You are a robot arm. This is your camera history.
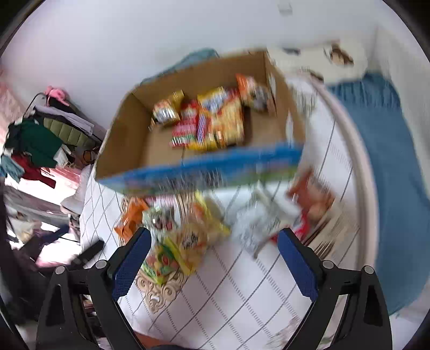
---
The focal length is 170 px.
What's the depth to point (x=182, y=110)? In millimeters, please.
Its depth is about 379 mm.
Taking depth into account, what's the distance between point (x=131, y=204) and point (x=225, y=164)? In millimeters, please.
approx 249 mm
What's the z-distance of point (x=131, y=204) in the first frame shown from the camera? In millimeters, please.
It's roughly 332 mm from the lens.
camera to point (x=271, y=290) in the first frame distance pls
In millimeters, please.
The camera is 200 mm from point (x=271, y=290) in the first frame.
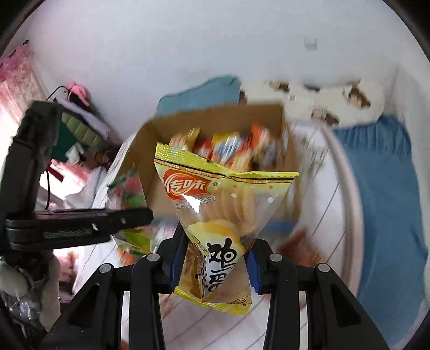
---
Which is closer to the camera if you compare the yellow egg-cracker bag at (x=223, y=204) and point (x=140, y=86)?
That would be the yellow egg-cracker bag at (x=223, y=204).
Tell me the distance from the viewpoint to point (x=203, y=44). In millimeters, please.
Around 805 mm.
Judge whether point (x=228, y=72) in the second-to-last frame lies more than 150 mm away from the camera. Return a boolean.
true
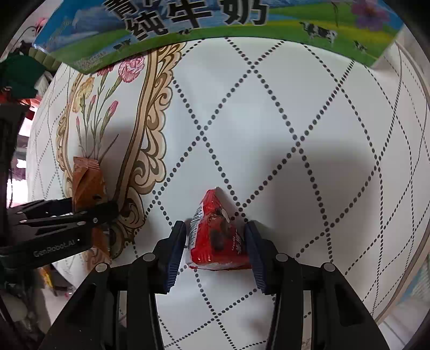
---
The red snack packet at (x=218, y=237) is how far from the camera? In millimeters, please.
Its depth is about 98 mm.
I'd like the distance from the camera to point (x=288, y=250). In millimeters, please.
It's 101 mm away.
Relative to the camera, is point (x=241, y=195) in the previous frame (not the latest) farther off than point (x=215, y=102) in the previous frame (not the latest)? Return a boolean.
false
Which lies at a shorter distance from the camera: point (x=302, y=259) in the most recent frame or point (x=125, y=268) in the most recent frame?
Point (x=125, y=268) in the most recent frame, by the look of it.
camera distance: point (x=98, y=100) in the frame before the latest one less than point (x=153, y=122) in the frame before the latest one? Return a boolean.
false
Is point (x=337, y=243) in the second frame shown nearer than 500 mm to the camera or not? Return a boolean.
true
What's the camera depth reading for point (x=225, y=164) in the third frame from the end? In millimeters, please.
Looks like 200 mm.
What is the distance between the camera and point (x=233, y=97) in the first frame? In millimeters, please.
325 mm, roughly.
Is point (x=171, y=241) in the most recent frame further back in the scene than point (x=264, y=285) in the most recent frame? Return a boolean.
true
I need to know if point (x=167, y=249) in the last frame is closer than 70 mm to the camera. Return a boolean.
false
